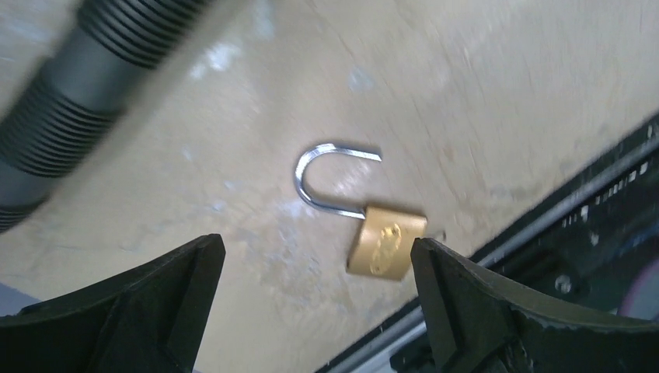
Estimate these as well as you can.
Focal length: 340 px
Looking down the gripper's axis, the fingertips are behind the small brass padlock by 2.4 inches.
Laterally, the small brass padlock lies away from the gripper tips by 1.8 inches right.
